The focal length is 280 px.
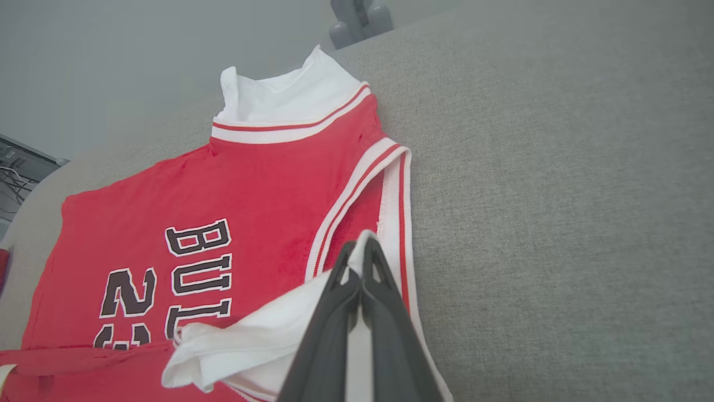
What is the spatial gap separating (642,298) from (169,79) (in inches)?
30.73

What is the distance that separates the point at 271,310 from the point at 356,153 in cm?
11.0

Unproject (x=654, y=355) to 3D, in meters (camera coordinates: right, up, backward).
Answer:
(0.123, -0.055, -0.106)

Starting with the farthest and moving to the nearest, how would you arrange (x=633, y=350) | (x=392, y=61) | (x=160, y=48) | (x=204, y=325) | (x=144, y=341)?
(x=160, y=48) > (x=392, y=61) > (x=144, y=341) > (x=204, y=325) > (x=633, y=350)

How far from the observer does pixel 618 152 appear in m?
0.140

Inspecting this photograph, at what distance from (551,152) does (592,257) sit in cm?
6.2

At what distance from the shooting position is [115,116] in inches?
26.59

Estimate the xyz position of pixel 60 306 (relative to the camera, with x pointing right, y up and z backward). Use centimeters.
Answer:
(-29.1, -8.2, -26.1)

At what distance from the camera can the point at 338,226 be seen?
17.6cm

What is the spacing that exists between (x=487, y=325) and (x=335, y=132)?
0.518 feet

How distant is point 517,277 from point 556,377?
0.045 m

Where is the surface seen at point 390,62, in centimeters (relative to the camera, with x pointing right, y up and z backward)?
(3.0, 13.8, -23.7)

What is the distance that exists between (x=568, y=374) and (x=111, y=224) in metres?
0.385

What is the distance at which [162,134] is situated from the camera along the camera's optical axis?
33.9 cm

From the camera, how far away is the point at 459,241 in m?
0.151

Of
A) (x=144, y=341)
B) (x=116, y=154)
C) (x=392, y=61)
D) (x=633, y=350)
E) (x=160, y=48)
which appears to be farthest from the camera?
(x=160, y=48)

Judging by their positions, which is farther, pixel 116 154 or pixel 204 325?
pixel 116 154

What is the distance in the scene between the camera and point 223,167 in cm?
24.6

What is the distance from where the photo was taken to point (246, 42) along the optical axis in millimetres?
514

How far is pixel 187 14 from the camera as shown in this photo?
0.465 metres

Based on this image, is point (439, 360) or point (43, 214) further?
point (43, 214)

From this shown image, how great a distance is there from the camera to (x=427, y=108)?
0.197 meters

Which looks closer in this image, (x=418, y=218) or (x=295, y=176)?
(x=418, y=218)
